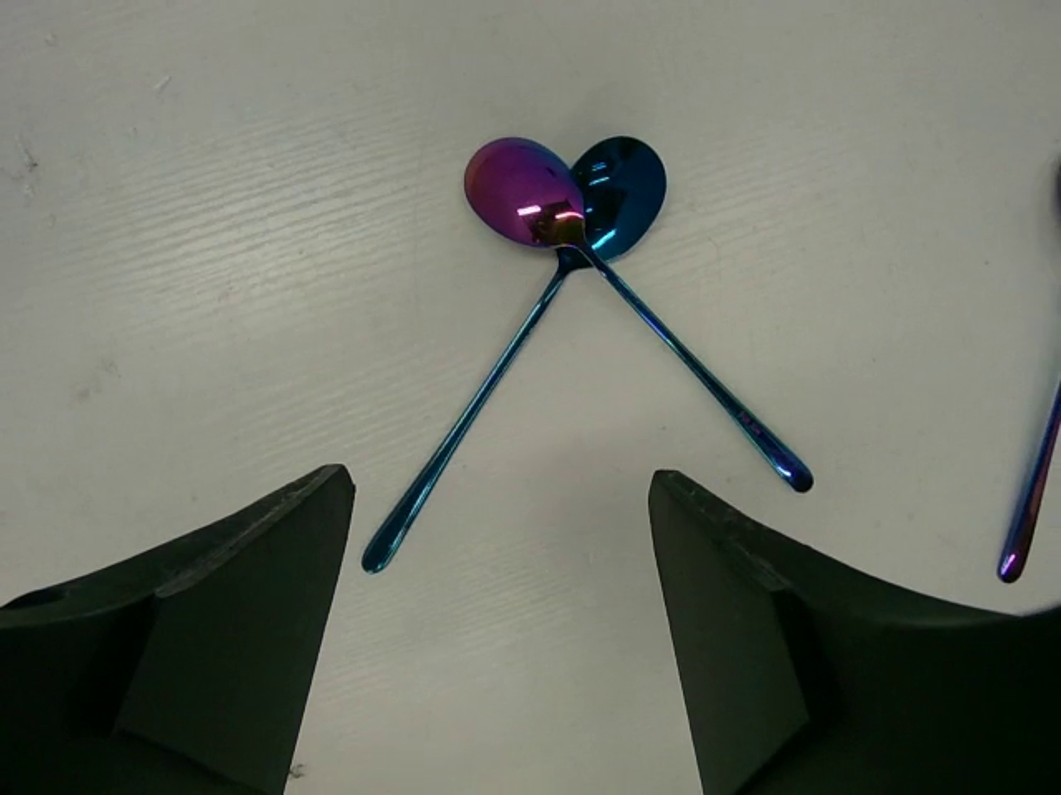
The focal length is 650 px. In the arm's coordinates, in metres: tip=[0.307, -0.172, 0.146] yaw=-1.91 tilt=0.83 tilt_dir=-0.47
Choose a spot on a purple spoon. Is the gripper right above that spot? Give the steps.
Purple spoon: at (518, 192)
Going straight down, the gripper lands at: (471, 429)
Error right in the image: about 0.016 m
Error up in the image: about 0.095 m
Image right, in the arm's axes = (cos(yaw), sin(yaw)) = (cos(-1.91), sin(-1.91)) = (-0.333, -0.943)
Image up, in the arm's axes = (-sin(yaw), cos(yaw)) = (0.943, -0.333)
Move = error right * image right + error up * image up = 0.016 * (-0.333, -0.943) + 0.095 * (0.943, -0.333) = (0.084, -0.047) m
New position = tip + move = (0.307, -0.172) + (0.084, -0.047) = (0.391, -0.219) m
Length of the move = sqrt(0.084^2 + (-0.047)^2) = 0.096 m
Lined up (within 0.02 m)? 0.096 >= 0.02, so no
